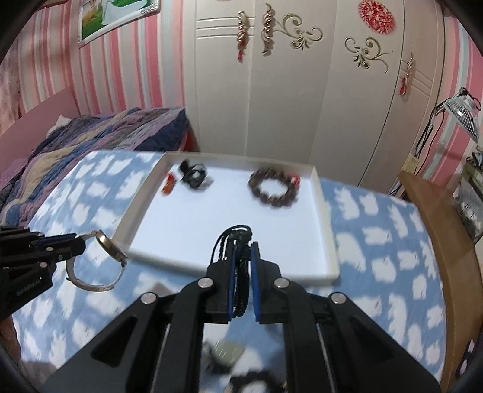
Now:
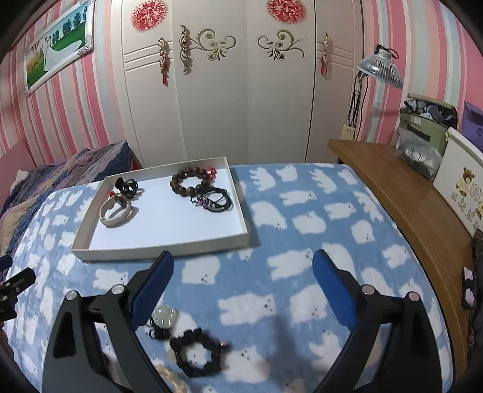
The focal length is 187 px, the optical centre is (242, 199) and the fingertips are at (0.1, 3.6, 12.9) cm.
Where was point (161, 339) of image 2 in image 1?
[219, 373]
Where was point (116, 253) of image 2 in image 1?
[176, 263]
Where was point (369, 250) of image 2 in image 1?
[419, 307]
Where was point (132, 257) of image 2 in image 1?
[192, 271]
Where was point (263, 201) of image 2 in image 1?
[347, 233]
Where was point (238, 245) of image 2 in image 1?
[321, 283]
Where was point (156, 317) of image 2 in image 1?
[218, 348]
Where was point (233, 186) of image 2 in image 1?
[322, 208]
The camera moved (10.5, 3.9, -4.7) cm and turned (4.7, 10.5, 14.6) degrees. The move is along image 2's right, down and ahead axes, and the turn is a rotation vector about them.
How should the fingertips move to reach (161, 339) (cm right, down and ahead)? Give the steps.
Same point in image 1: (219, 373)
Lens distortion: too large to triangulate
Depth ≈ 17.3 cm
Right of the camera ≈ -10.4 cm
Down from the camera ≈ 18.0 cm
From the fingertips = (right, down, depth) - fingertips = (-10.4, 18.0, 17.3) - (0.1, 3.6, 12.9) = (-10.5, 14.4, 4.4) cm
If I closed now, would that point be between the fingertips? no
